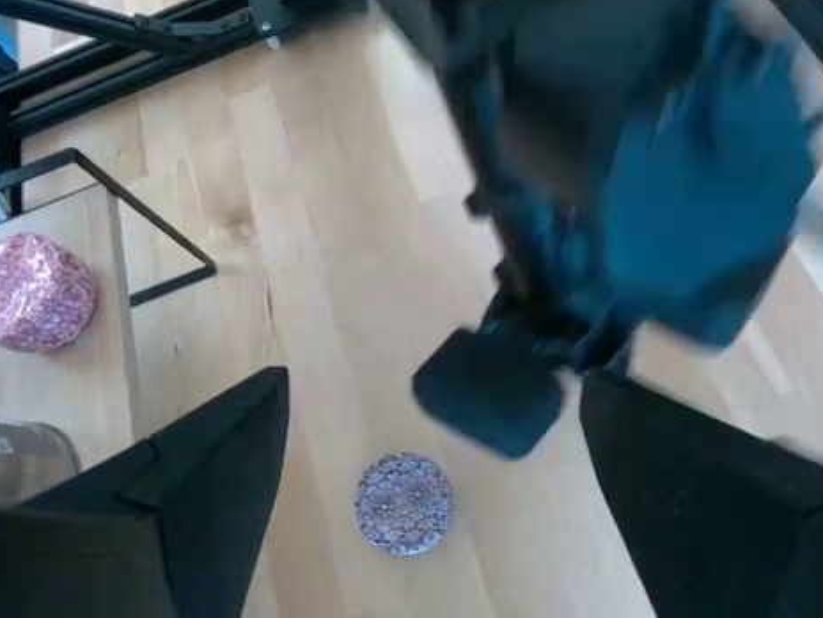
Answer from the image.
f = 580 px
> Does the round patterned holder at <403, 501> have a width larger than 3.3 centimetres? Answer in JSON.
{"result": true}
